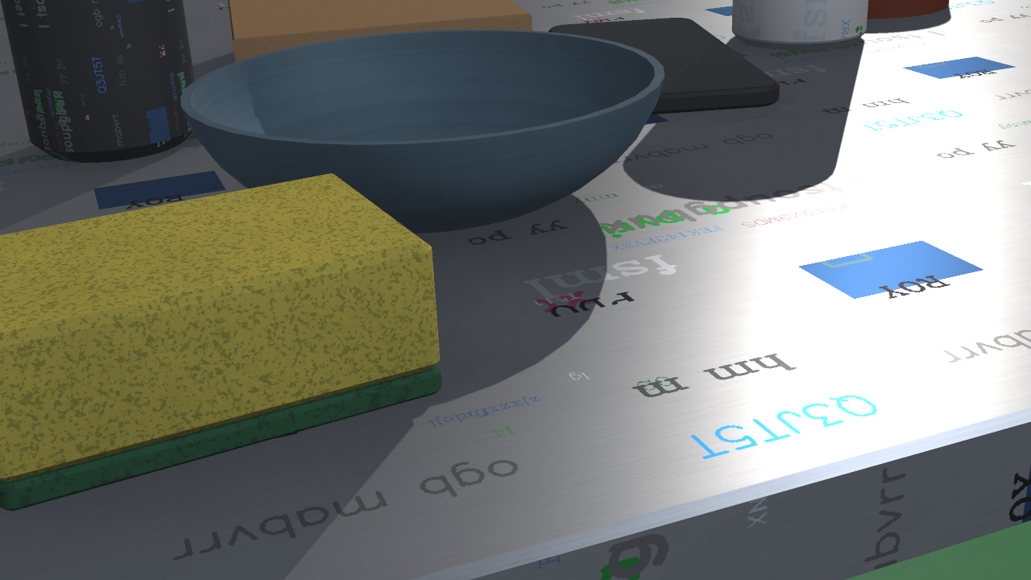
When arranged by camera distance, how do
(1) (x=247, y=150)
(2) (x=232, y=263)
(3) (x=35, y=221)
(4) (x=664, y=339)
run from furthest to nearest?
(3) (x=35, y=221) → (1) (x=247, y=150) → (4) (x=664, y=339) → (2) (x=232, y=263)

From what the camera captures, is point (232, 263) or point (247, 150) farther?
point (247, 150)

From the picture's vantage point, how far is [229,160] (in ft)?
1.118

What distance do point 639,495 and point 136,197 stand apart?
9.79 inches

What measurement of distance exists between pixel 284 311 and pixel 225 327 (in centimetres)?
1.2

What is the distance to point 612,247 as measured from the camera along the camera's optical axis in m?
0.349

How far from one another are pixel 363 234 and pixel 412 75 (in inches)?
7.82

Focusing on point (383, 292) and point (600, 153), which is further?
point (600, 153)

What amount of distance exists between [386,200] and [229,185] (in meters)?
0.113

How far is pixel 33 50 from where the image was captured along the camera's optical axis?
432 mm

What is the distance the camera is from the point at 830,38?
573 millimetres

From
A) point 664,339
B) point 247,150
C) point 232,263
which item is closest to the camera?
point 232,263

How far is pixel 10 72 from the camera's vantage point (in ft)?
1.989

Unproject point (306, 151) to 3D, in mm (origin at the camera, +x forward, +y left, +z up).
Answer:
(318, 56, 37)

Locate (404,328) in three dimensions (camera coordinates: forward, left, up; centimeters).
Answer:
(25.9, 2.4, -0.8)

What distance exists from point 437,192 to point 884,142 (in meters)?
0.192

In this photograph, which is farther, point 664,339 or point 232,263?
point 664,339

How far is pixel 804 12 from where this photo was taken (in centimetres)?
56.7

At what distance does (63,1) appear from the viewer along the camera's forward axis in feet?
1.384

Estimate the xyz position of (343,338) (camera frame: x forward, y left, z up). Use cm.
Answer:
(25.3, 3.7, -1.0)

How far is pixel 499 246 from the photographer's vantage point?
0.354 m

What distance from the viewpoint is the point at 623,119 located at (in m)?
0.340

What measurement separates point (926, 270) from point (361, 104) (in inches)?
8.44
